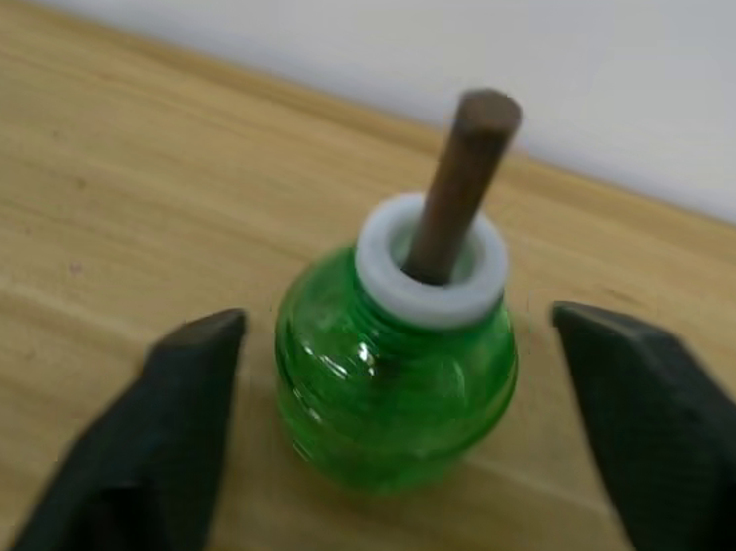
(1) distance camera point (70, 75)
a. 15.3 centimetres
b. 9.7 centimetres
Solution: a. 15.3 centimetres
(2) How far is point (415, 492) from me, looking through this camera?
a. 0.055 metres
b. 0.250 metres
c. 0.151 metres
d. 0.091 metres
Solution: d. 0.091 metres
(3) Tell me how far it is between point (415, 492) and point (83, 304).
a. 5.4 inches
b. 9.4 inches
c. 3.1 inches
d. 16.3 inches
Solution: c. 3.1 inches
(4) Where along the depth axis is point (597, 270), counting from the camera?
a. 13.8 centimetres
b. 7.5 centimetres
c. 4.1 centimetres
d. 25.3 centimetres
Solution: a. 13.8 centimetres
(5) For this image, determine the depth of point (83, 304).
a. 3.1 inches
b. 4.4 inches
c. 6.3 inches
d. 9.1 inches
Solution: b. 4.4 inches
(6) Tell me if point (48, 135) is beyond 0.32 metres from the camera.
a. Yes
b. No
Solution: b. No
